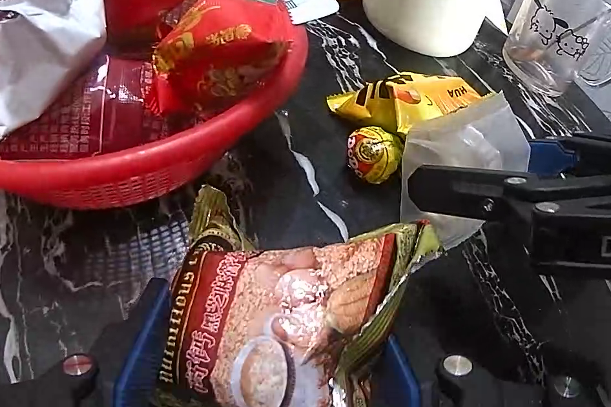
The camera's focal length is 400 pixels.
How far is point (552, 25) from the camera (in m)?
0.233
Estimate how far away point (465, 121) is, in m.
0.156
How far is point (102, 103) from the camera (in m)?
0.137
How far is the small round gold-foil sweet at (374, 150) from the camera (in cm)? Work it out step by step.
Physical span ≈ 2.7 cm
Edges: (374, 126), (374, 184)
Apparent span = 184 - 126 = 58 px
Depth = focal length · physical span / apparent span = 400 · 2.7 / 58 = 18.6 cm
